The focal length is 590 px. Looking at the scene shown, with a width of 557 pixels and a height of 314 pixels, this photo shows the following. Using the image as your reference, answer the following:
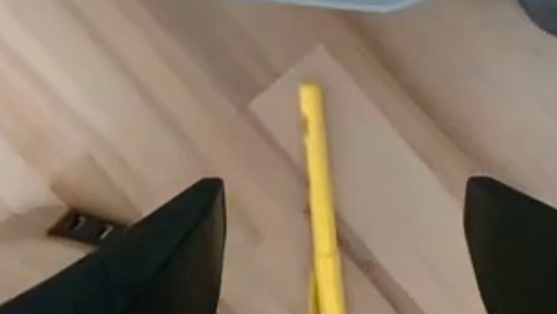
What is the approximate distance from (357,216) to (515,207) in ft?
0.567

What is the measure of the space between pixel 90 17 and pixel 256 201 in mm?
107

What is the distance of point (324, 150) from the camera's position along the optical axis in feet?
0.818

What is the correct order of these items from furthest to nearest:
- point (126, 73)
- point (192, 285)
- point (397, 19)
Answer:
point (126, 73)
point (397, 19)
point (192, 285)

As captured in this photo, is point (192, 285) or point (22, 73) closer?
point (192, 285)

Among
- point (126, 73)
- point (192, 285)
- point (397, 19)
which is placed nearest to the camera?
point (192, 285)

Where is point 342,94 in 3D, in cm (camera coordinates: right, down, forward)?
(2.7, -2.7, 24.6)

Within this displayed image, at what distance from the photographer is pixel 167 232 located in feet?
0.271

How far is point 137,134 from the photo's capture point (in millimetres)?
264

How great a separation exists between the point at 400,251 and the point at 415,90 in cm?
7.3

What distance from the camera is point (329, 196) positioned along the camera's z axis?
10.07 inches

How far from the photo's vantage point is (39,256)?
0.252 m

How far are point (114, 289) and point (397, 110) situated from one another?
19.4cm

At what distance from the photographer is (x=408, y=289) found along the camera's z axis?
10.66 inches

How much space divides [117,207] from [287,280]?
8.5 cm

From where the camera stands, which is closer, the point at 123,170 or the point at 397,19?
the point at 397,19

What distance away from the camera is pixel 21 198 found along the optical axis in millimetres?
281

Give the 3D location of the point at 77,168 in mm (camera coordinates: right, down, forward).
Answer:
(-91, 5, 273)

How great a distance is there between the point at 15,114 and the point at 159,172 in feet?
0.231

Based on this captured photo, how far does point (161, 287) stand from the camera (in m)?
0.072

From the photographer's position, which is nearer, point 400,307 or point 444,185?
point 444,185

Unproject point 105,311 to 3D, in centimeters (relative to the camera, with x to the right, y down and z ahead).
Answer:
(-1.8, 1.6, 6.2)

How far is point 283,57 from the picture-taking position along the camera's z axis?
0.802ft
